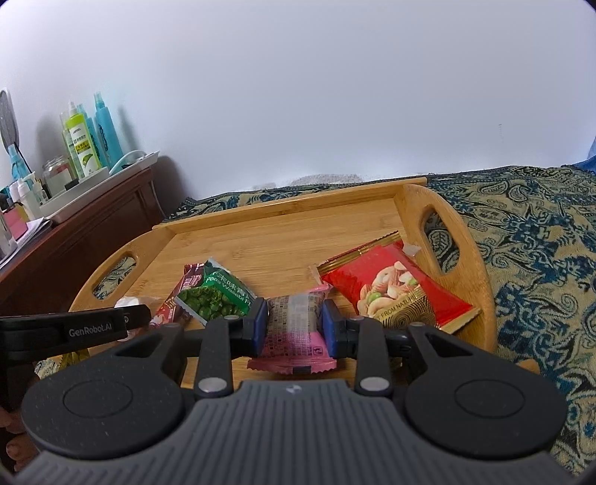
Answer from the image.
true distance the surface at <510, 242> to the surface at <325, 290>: 6.8 inches
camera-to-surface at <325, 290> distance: 7.2 inches
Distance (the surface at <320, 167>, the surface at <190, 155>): 11.0 inches
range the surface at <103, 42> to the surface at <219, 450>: 31.1 inches
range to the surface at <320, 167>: 19.5 inches
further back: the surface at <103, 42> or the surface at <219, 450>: The surface at <103, 42>
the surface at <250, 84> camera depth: 17.4 inches
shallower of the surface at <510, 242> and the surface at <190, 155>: The surface at <510, 242>
